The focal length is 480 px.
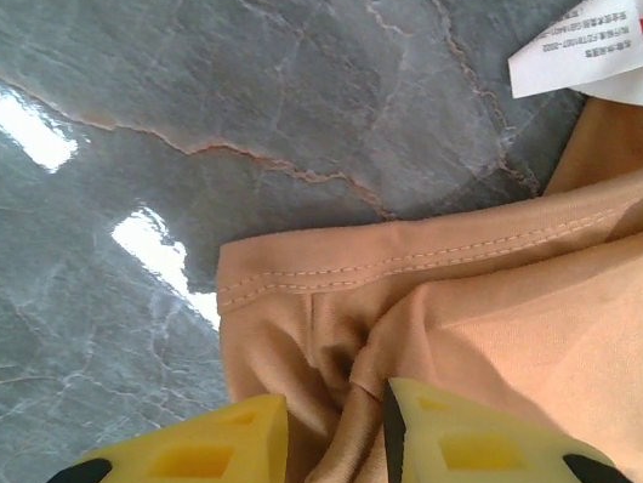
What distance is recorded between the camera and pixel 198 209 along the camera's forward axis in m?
0.104

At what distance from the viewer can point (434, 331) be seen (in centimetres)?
11.3

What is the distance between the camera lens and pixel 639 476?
157 mm

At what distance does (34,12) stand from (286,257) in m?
0.067

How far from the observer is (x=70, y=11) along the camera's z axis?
3.36 inches

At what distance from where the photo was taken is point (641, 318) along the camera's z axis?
12.4 centimetres

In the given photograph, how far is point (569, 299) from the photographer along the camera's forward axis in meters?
0.114

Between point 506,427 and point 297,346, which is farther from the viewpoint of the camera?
point 297,346

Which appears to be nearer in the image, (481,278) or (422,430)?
(422,430)

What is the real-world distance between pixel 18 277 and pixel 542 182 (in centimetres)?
12.2

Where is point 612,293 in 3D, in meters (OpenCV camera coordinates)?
(0.071, 0.013, 0.115)

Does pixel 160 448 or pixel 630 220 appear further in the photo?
pixel 630 220

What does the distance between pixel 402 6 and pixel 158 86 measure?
5.0cm

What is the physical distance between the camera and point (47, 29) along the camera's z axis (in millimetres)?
86

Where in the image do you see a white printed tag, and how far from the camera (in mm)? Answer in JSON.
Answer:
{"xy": [602, 34], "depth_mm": 97}

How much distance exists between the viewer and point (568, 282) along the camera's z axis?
11.0 cm

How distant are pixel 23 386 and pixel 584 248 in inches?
5.53

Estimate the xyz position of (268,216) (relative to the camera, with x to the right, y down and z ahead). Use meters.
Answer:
(-0.012, -0.006, 0.107)
